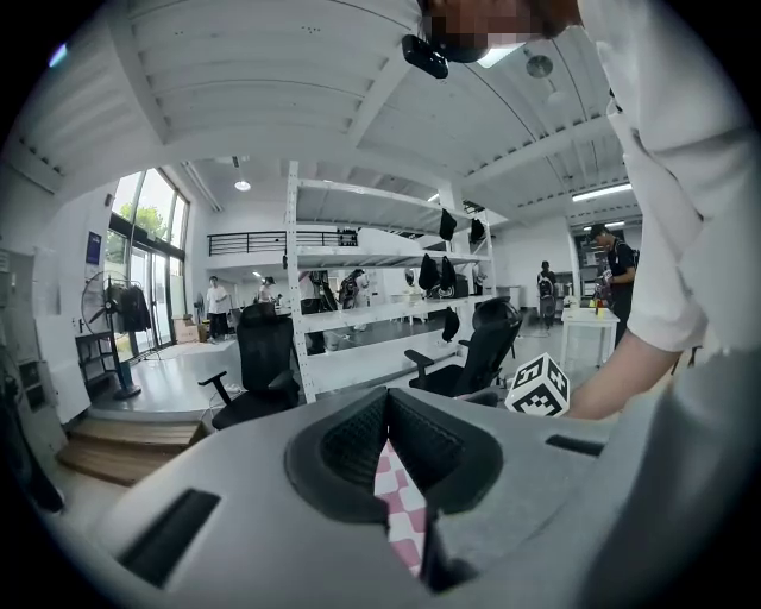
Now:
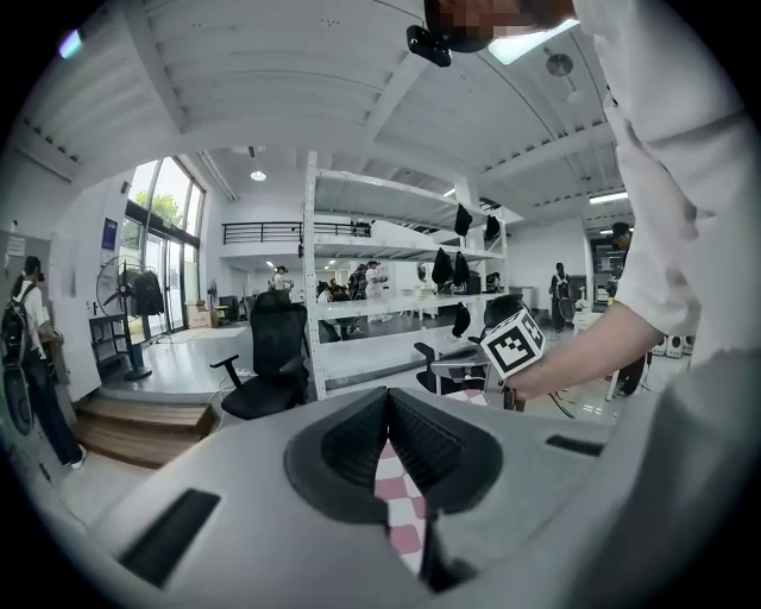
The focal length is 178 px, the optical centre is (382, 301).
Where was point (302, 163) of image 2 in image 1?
[285, 172]
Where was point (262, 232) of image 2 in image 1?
[247, 242]
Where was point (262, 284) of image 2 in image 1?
[249, 296]
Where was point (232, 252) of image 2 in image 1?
[218, 264]
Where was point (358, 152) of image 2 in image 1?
[341, 160]
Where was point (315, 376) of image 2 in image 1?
[305, 390]
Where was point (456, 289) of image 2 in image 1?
[443, 293]
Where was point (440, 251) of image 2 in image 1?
[426, 257]
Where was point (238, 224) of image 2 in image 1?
[223, 235]
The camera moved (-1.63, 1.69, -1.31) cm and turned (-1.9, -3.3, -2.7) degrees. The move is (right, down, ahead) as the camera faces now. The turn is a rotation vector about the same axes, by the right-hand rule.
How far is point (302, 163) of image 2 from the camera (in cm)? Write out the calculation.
In image 1: (285, 172)
Lens distortion: too large to triangulate
Depth by eye: about 457.2 cm
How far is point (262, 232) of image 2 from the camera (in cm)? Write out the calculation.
In image 1: (247, 242)
Lens distortion: too large to triangulate
Depth by eye: about 514.4 cm
